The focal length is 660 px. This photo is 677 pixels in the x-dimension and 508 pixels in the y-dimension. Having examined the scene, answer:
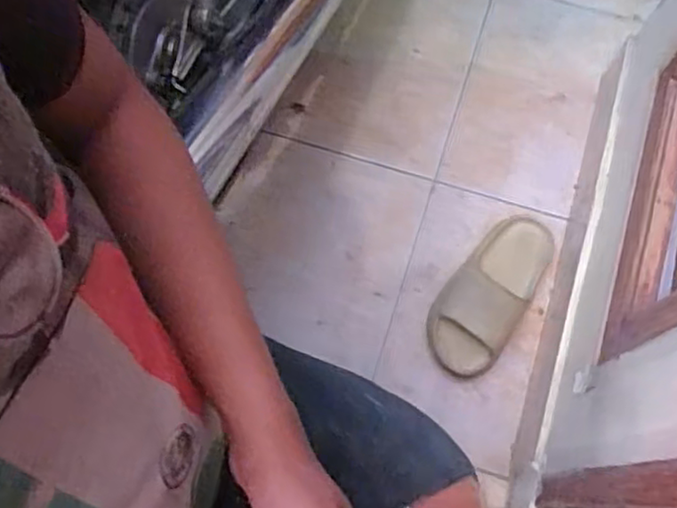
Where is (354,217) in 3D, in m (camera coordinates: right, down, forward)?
(0.024, -0.055, 1.007)

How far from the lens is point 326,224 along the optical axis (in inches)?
39.44

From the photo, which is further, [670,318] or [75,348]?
[670,318]

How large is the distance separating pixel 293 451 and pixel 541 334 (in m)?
0.616

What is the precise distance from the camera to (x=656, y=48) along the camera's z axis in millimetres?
1049

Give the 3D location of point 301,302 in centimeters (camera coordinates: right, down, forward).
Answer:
(-5.5, 7.2, 97.1)

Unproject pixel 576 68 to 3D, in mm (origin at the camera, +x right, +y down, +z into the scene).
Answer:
(392, -304, 1101)

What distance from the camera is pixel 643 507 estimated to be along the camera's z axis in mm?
491

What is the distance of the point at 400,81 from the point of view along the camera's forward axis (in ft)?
3.528

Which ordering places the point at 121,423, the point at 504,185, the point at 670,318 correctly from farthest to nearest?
the point at 504,185
the point at 670,318
the point at 121,423

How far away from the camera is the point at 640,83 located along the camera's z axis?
3.393ft

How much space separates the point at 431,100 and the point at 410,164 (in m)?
0.114

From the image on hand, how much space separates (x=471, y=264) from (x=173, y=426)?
0.593 m

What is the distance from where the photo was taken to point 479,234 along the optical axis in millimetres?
995

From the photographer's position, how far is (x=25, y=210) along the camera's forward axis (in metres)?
0.259

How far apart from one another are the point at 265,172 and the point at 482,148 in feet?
1.124

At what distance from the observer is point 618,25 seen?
1140 mm

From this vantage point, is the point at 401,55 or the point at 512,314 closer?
the point at 512,314

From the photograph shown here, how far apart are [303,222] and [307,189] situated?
57 millimetres

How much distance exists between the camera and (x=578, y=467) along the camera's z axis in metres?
0.650

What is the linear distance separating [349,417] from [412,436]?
0.069 metres

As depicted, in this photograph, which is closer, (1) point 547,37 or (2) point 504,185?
(2) point 504,185

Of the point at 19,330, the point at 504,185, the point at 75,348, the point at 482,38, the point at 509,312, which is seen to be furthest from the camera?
the point at 482,38
